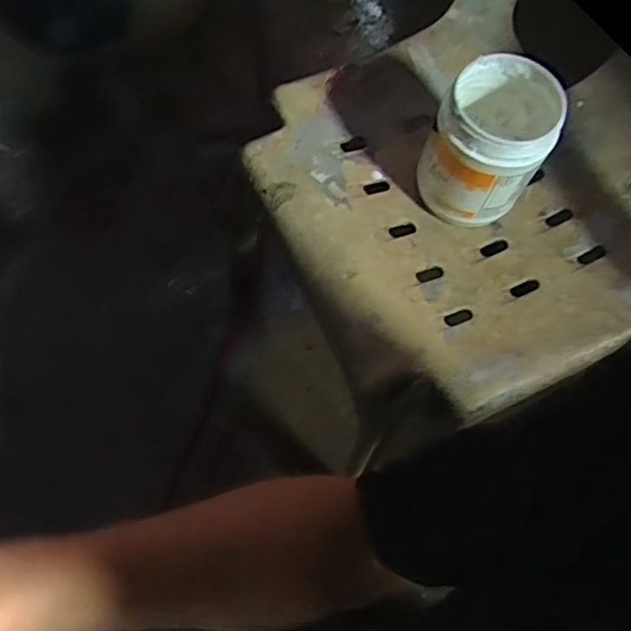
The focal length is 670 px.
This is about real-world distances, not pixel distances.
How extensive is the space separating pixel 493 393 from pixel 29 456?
2.384 feet

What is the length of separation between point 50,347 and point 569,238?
2.388 feet

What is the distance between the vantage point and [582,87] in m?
0.663

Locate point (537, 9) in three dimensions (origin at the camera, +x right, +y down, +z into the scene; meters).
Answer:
(0.239, -0.329, 0.722)

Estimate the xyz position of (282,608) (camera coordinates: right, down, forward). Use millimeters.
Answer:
(-19, 166, 381)

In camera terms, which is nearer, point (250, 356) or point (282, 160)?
point (282, 160)

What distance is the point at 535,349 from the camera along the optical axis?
1.911 feet

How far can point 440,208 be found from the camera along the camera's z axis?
2.074 feet

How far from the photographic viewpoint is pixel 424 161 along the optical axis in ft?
2.021

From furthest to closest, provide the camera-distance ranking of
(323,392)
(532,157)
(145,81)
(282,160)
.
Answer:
1. (145,81)
2. (323,392)
3. (282,160)
4. (532,157)

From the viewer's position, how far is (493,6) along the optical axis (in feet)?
2.200

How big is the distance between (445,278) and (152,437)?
0.580m

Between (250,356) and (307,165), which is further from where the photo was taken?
(250,356)

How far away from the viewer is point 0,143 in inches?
43.87

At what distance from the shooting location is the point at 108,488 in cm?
101.3

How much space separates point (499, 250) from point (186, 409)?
557 millimetres

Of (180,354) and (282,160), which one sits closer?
(282,160)

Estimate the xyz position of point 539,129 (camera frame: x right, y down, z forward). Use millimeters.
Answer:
(198, -165, 595)

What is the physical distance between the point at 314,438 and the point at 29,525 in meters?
0.435

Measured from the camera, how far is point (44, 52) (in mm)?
1335

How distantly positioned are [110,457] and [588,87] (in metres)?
0.808

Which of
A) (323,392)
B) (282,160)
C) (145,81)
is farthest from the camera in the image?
(145,81)

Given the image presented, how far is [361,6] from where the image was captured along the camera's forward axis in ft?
4.023
